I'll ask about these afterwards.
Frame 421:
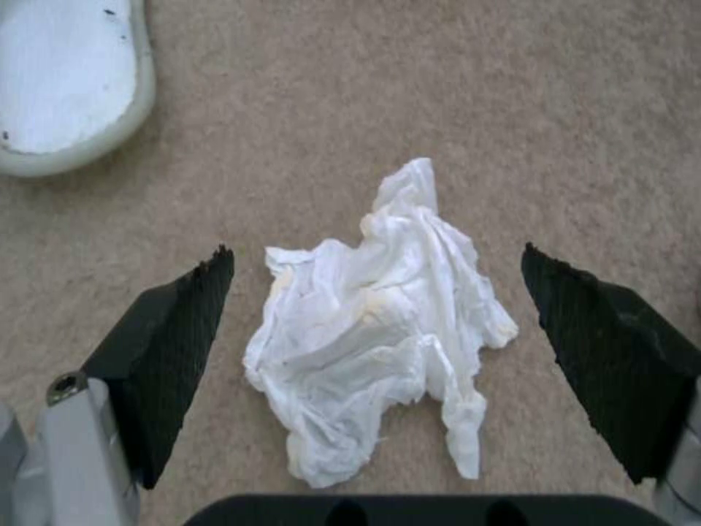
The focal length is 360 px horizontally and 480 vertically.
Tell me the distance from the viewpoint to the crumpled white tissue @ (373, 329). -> It's about 15.5 cm away.
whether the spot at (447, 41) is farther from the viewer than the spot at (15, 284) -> yep
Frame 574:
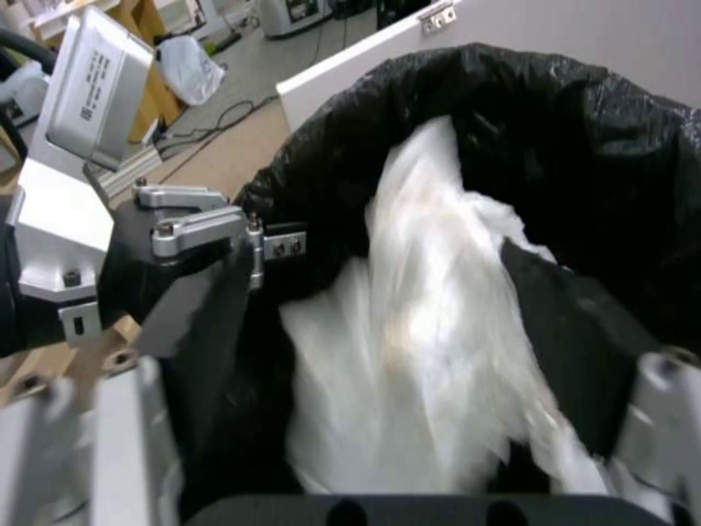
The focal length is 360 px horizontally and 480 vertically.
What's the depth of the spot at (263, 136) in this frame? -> That's 134.6 cm.
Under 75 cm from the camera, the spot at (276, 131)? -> nope
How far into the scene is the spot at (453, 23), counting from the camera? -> I'd estimate 43.6 cm.
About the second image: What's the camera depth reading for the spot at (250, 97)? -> Its depth is about 159.7 cm.
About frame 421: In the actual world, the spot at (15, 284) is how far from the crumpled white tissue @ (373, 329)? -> The distance is about 17.0 cm.
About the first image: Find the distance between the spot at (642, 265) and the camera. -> Roughly 19.4 cm.
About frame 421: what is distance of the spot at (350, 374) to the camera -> Around 15.4 cm.
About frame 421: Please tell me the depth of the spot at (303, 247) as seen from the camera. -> That's 18.3 cm.
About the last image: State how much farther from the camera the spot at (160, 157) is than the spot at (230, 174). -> My estimate is 23.1 cm.
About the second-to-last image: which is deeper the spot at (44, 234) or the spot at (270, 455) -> Farther: the spot at (44, 234)
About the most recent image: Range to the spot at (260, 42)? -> 208.1 cm from the camera.
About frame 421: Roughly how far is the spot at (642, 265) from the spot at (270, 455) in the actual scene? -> Estimated: 20.8 cm.
